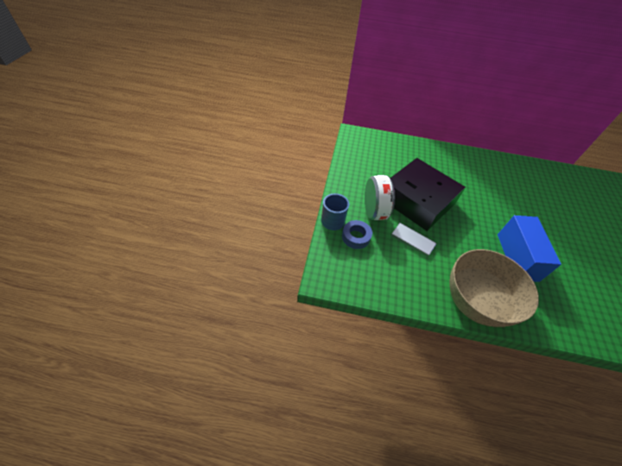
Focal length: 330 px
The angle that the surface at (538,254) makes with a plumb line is 90 degrees.
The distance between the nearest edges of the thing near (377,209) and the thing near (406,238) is 2.5 centimetres.
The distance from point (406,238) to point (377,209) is 8.3 centimetres.
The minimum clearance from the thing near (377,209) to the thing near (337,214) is 4.6 centimetres.
